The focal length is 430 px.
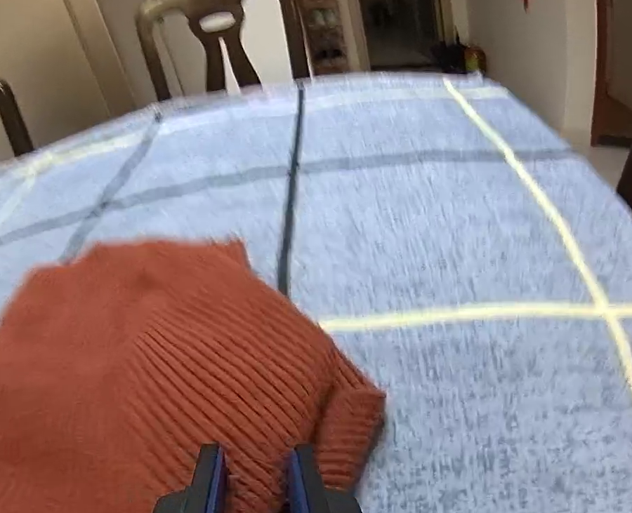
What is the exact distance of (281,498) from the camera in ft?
0.35

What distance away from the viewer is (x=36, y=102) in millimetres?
970

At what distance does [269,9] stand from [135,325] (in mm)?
1071

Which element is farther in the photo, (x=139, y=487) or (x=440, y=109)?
(x=440, y=109)

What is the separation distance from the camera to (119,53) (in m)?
0.94

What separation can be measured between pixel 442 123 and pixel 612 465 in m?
0.30

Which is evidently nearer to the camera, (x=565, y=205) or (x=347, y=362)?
(x=347, y=362)

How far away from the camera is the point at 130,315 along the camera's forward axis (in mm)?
171

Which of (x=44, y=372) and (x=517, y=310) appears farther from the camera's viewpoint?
(x=517, y=310)

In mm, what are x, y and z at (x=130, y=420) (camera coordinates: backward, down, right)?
(-122, 51, -59)

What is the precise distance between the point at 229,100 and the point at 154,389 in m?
0.41

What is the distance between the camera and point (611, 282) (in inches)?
7.49

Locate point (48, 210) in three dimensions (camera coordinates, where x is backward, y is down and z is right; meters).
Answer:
(-0.357, -0.056, -0.249)

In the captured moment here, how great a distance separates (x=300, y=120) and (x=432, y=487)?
344 mm

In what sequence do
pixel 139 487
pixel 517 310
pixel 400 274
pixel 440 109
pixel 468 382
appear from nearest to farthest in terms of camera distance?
pixel 139 487 < pixel 468 382 < pixel 517 310 < pixel 400 274 < pixel 440 109

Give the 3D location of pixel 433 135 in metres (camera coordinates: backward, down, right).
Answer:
(-0.340, -0.102, 0.098)

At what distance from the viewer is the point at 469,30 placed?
2.81 metres

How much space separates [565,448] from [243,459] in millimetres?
116

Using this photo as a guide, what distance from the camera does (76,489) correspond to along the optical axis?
0.10m

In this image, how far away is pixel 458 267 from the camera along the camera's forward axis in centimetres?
21.0

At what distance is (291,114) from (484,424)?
0.35 metres

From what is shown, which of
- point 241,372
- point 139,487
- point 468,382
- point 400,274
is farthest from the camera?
point 400,274

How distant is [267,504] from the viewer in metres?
0.10
